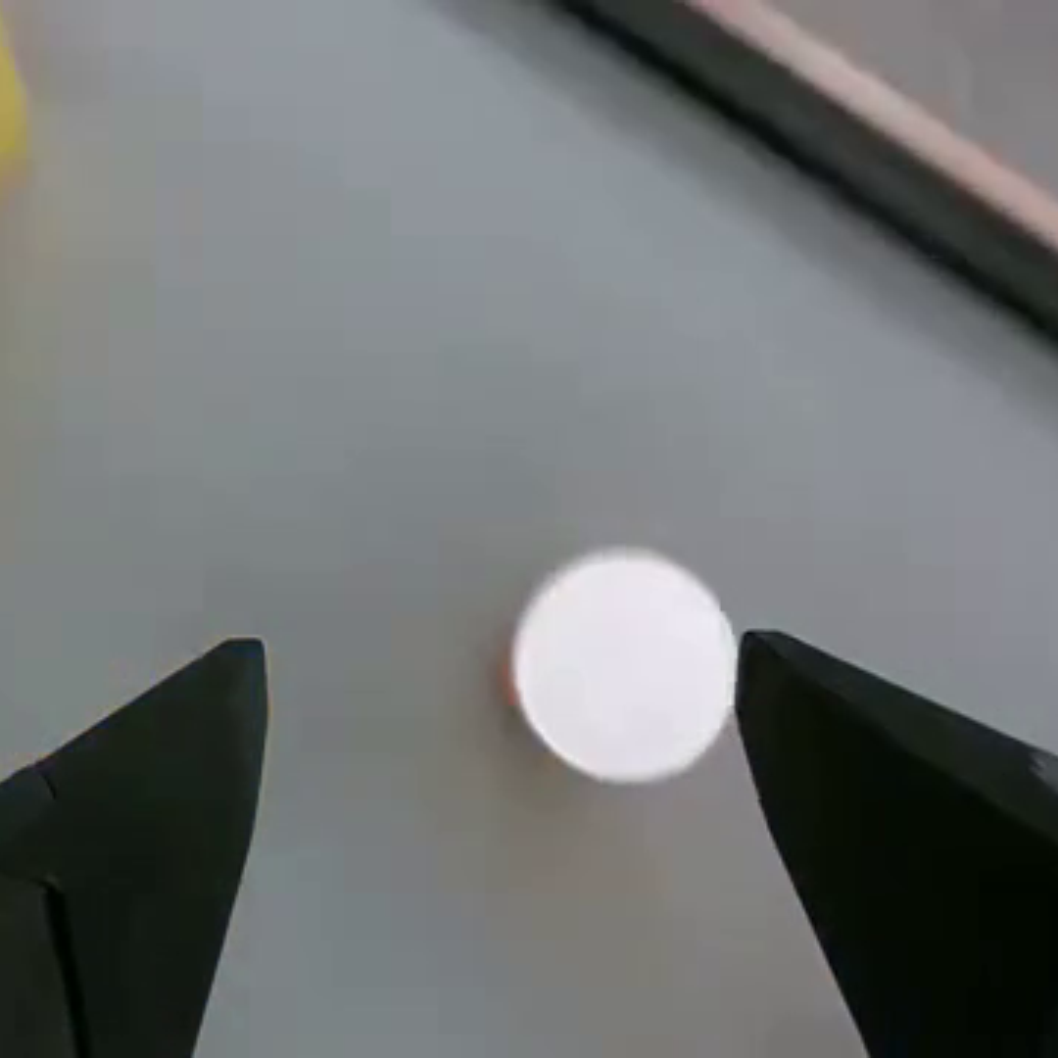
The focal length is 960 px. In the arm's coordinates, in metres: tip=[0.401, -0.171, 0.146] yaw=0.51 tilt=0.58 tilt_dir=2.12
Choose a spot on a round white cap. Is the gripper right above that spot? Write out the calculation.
Round white cap: pixel (624, 656)
Where the gripper would land: (489, 718)
Gap right in the image ≈ 0.026 m
Gap up in the image ≈ 0.011 m
Image right, in the arm's axes = (cos(yaw), sin(yaw)) = (cos(0.51), sin(0.51)) = (0.873, 0.488)
Image up, in the arm's axes = (-sin(yaw), cos(yaw)) = (-0.488, 0.873)
Move = gap right × image right + gap up × image up = 0.026 × (0.873, 0.488) + 0.011 × (-0.488, 0.873) = (0.017, 0.022) m
Target = tip + move = (0.401, -0.171) + (0.017, 0.022) = (0.418, -0.149) m
Distance to move = √(0.017² + 0.022²) = 0.028 m
Lined up (within 0.02 m)? 0.028 ≥ 0.02, so no
